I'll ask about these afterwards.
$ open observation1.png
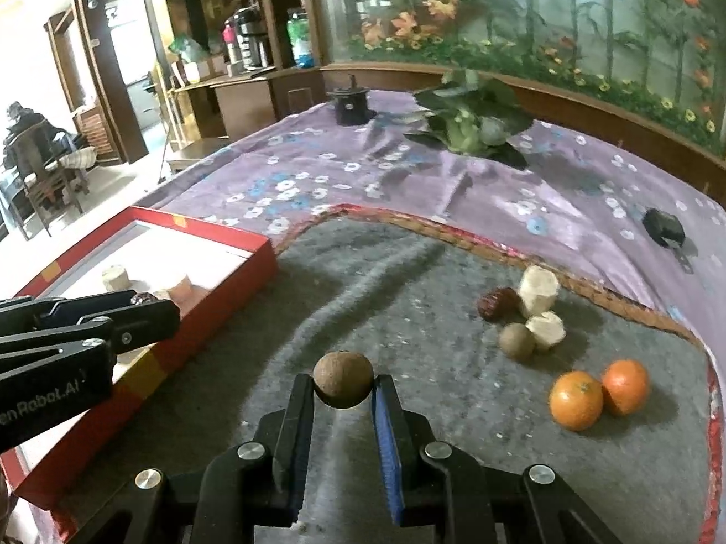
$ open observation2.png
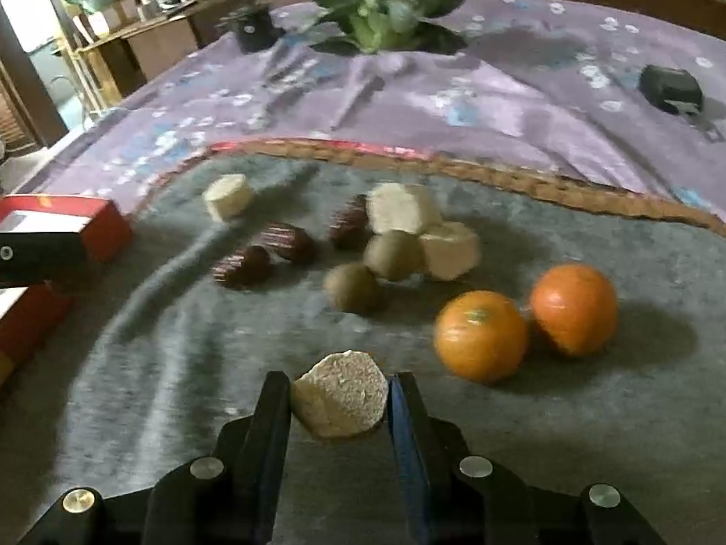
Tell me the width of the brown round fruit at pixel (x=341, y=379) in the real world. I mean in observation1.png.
0.021m

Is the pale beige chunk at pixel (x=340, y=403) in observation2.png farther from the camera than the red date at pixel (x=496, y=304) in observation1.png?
no

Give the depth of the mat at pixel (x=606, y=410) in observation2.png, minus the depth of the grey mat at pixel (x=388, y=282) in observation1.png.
-0.117m

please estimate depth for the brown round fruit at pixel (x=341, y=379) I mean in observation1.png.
0.113m

